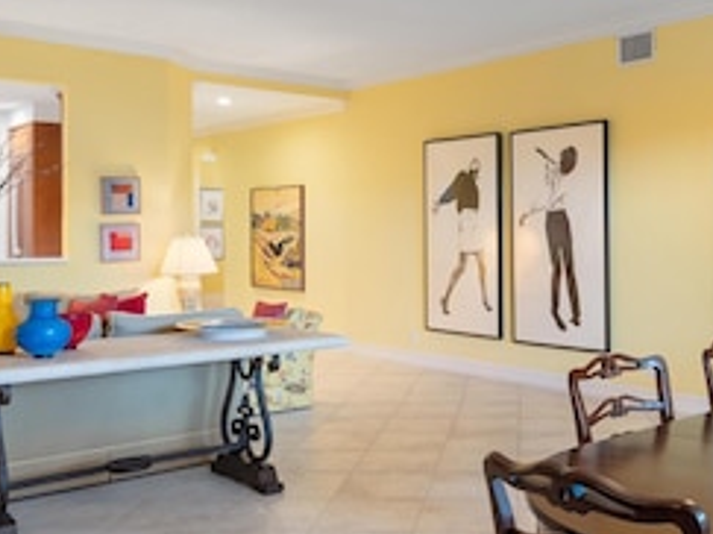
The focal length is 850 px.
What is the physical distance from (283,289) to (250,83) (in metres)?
2.76

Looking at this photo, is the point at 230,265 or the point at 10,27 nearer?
the point at 10,27

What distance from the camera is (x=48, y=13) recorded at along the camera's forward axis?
626cm

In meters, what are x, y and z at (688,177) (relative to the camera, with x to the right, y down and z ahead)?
(2.25, -0.61, 5.45)

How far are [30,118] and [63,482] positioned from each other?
5.92 metres

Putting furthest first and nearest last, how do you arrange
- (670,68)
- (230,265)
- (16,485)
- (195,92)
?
1. (230,265)
2. (195,92)
3. (670,68)
4. (16,485)

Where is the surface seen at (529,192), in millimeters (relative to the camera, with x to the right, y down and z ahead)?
(1402, -597, 6619)

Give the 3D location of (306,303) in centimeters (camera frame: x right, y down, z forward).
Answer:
(-46, 39, 953)

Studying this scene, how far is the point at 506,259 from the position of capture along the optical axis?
689 centimetres

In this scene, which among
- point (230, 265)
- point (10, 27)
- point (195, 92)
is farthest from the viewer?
point (230, 265)

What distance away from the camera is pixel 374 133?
27.3 ft

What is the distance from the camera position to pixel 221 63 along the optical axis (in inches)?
303

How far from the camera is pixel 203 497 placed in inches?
171

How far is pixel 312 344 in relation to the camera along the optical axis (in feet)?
14.4

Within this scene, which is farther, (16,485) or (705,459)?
(16,485)

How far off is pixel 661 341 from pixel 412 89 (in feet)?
11.3

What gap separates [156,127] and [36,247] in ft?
7.87

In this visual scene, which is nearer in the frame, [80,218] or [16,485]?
[16,485]

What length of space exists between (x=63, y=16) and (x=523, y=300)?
153 inches

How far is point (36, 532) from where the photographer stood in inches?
156

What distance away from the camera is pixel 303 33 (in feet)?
21.4

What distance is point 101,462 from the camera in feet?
15.3

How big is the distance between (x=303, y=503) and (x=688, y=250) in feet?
10.1
